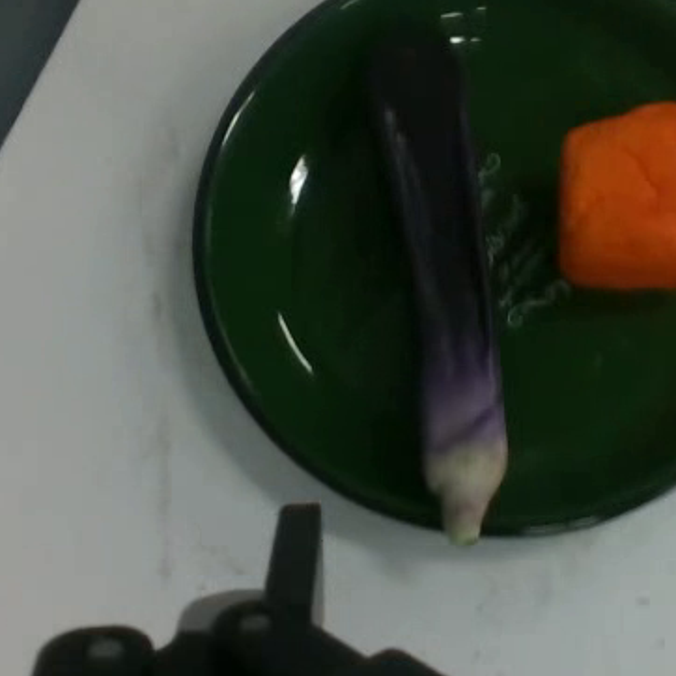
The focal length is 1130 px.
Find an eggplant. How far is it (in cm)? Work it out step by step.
Position in the image: (441, 290)
Edges: (412, 289), (488, 278)
Apparent span = sqrt((488 - 412)^2 + (289 - 278)^2) = 77 px
Physical span: about 2.6 cm
Depth = focal length * physical span / apparent span = 1130 * 2.6 / 77 = 38.2 cm
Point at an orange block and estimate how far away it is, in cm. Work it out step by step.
Position in the image: (632, 197)
Edges: (628, 112), (634, 287)
Apparent span = sqrt((634 - 628)^2 + (287 - 112)^2) = 175 px
Physical span: about 6.1 cm
Depth = focal length * physical span / apparent span = 1130 * 6.1 / 175 = 39.4 cm
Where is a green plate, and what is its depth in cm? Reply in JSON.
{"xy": [325, 204], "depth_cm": 43.5}
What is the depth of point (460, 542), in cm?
36.7
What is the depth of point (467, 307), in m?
0.38
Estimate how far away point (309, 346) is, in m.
0.42
